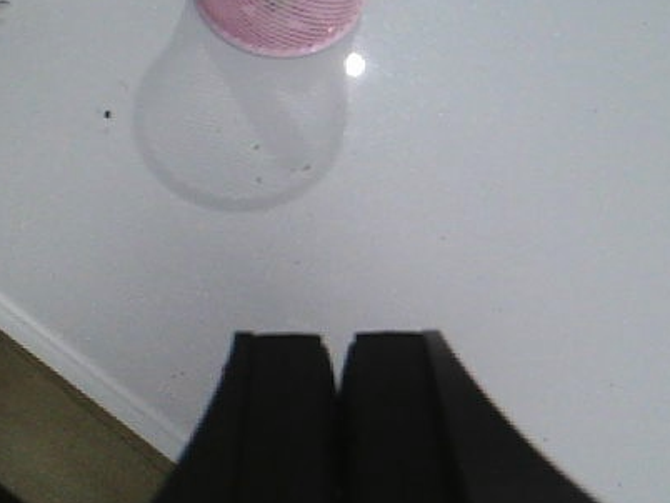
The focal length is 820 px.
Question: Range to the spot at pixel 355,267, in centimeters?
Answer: 33.7 cm

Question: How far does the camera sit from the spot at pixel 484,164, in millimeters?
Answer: 359 mm

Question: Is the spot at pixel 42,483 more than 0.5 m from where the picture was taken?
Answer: yes

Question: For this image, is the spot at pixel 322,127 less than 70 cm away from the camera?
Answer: yes

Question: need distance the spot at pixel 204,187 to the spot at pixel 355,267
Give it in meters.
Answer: 0.072 m

